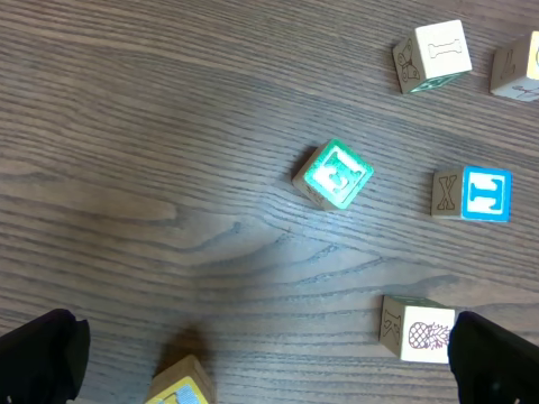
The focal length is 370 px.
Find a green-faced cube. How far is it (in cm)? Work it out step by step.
Location: (335, 175)
Endpoints: (310, 157), (356, 195)
Size in the image = sqrt((356 - 310)^2 + (195 - 157)^2) = 60 px
True size ≈ 3.3 cm
Depth = focal length * true size / size in the image = 370 * 3.3 / 60 = 20.4 cm
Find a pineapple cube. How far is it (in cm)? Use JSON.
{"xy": [421, 332], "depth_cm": 20.3}
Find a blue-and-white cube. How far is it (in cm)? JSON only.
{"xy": [485, 193], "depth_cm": 21.0}
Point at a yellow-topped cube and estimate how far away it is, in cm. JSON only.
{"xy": [181, 385], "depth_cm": 18.7}
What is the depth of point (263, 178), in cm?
22.8
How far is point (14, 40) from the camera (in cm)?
21.7
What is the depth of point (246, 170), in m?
0.228
